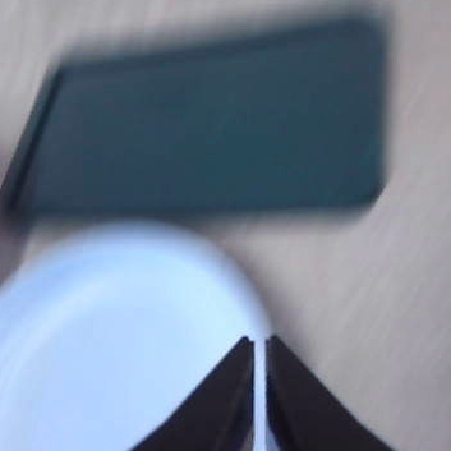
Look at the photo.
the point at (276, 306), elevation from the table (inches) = 0.0
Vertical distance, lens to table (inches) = 10.6
